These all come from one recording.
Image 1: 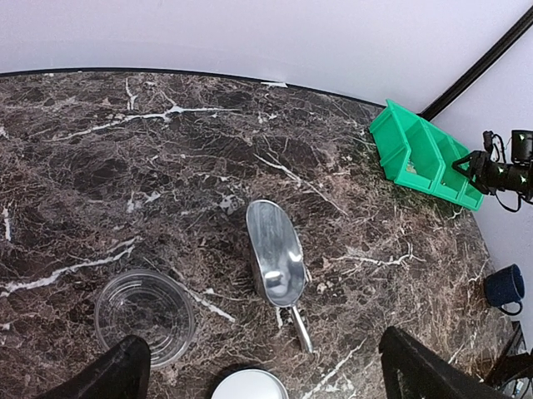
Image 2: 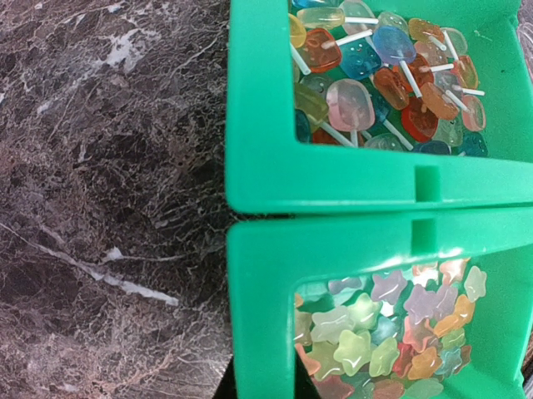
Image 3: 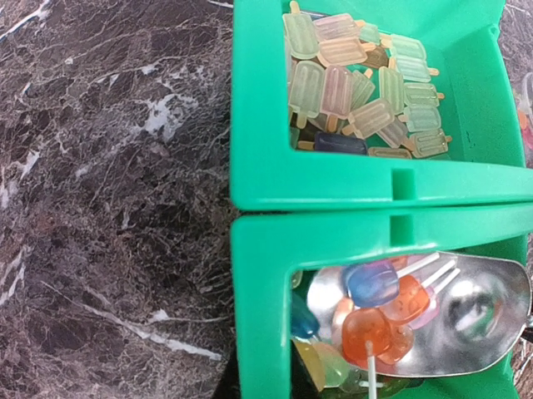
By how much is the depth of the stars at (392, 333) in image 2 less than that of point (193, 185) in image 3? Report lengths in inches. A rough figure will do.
1 inch.
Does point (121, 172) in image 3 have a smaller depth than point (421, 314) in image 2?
Nope.
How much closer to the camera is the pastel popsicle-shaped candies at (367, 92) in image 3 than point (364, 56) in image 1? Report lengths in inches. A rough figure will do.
16 inches.
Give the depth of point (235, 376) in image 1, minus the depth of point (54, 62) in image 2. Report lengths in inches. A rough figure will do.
5 inches.
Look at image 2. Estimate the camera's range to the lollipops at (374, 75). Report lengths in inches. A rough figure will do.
Approx. 5 inches.
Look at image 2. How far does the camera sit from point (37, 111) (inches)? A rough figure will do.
Approx. 5 inches.
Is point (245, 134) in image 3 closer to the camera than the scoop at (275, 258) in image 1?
Yep.
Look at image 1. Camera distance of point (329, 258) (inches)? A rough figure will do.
Approx. 15 inches.
